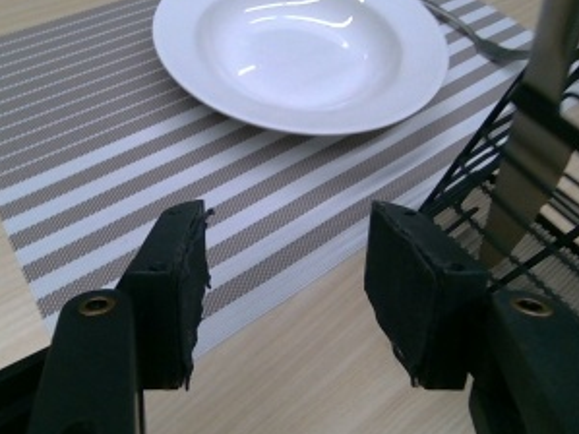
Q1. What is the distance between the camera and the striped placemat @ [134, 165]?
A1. 25.8 cm

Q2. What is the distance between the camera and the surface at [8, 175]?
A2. 24.1 cm

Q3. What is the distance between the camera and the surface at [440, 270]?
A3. 7.5 cm

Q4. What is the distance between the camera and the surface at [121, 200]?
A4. 24.3 cm

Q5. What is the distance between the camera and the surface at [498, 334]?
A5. 6.9 cm

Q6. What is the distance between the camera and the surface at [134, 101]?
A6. 28.8 cm

